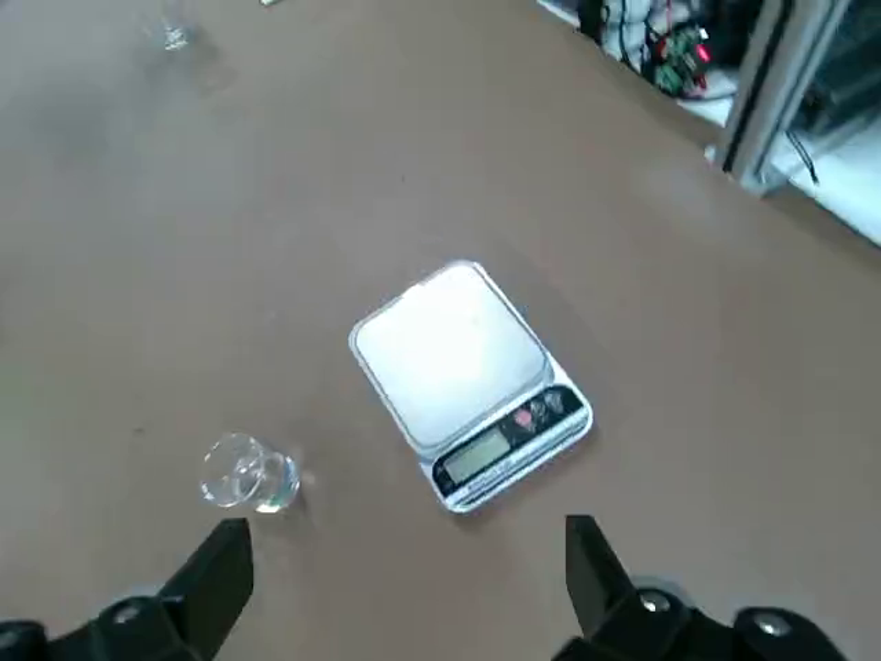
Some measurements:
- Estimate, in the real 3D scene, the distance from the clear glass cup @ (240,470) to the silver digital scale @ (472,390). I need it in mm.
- The direct distance between the clear glass cup @ (240,470) and the silver digital scale @ (472,390) works out to 210 millimetres.
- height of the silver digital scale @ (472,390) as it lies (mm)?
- As it sits, the silver digital scale @ (472,390) is 40 millimetres tall.
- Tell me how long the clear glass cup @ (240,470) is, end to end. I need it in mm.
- Along its longest axis, the clear glass cup @ (240,470) measures 83 millimetres.
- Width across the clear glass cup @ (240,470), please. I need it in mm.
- From the image, the width of the clear glass cup @ (240,470) is estimated at 59 millimetres.
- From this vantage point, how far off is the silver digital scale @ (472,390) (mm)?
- The range from the camera to the silver digital scale @ (472,390) is 450 millimetres.
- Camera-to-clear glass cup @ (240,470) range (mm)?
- Along the camera's viewing axis, the clear glass cup @ (240,470) is 453 millimetres out.
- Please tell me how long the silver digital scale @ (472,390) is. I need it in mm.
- The longest visible dimension of the silver digital scale @ (472,390) is 198 millimetres.
